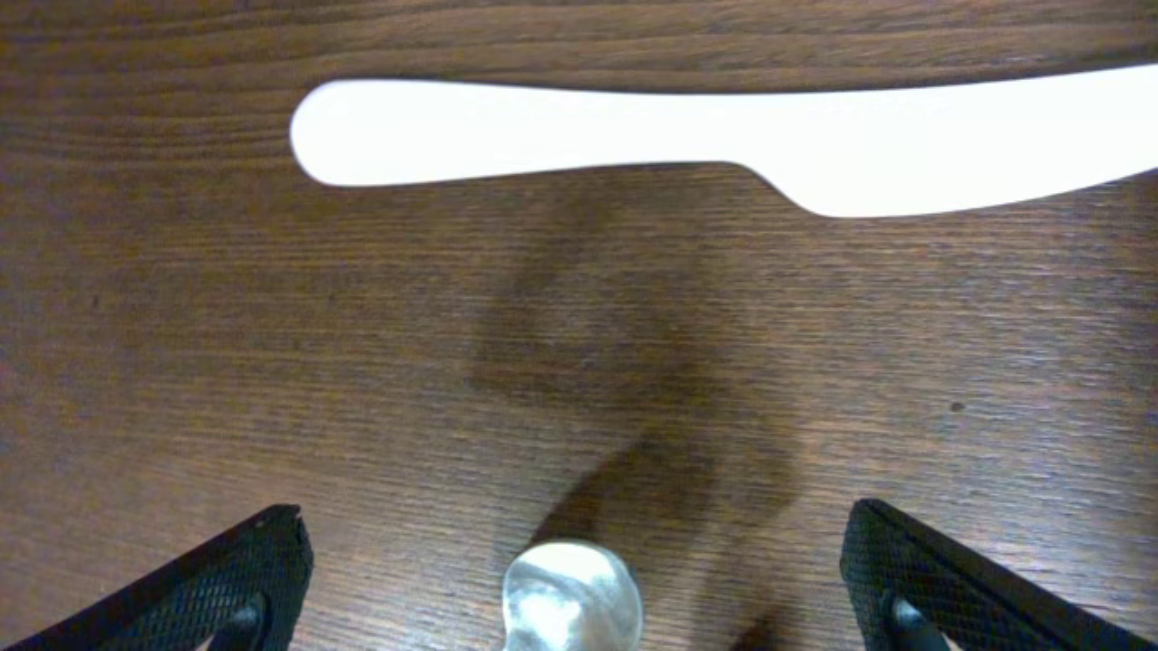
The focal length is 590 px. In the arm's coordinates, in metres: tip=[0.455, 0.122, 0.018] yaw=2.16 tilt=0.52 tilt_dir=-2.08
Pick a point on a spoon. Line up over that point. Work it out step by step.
Spoon: pixel (572, 604)
Where the gripper would land: (606, 494)
Gap right in the image ≈ -0.004 m
Gap up in the image ≈ -0.017 m
Image right, in the arm's axes = (cos(yaw), sin(yaw)) = (cos(2.16), sin(2.16)) = (-0.556, 0.831)
Image up, in the arm's axes = (-sin(yaw), cos(yaw)) = (-0.831, -0.556)
Move = gap right * image right + gap up * image up = -0.004 * (-0.556, 0.831) + (-0.017) * (-0.831, -0.556) = (0.016, 0.006) m
Goal = tip + move = (0.455, 0.122) + (0.016, 0.006) = (0.471, 0.128) m
Length of the move = sqrt(0.016^2 + 0.006^2) = 0.017 m
Lined up already (within 0.02 m)? 0.017 < 0.02, so yes
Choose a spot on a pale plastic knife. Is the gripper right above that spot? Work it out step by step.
Pale plastic knife: pixel (947, 147)
Where the gripper would land: (606, 494)
Gap right in the image ≈ 0.060 m
Gap up in the image ≈ 0.067 m
Image right, in the arm's axes = (cos(yaw), sin(yaw)) = (cos(2.16), sin(2.16)) = (-0.556, 0.831)
Image up, in the arm's axes = (-sin(yaw), cos(yaw)) = (-0.831, -0.556)
Move = gap right * image right + gap up * image up = 0.060 * (-0.556, 0.831) + 0.067 * (-0.831, -0.556) = (-0.089, 0.013) m
Goal = tip + move = (0.455, 0.122) + (-0.089, 0.013) = (0.366, 0.135) m
Length of the move = sqrt((-0.089)^2 + 0.013^2) = 0.090 m
Lined up (within 0.02 m)? 0.090 >= 0.02, so no
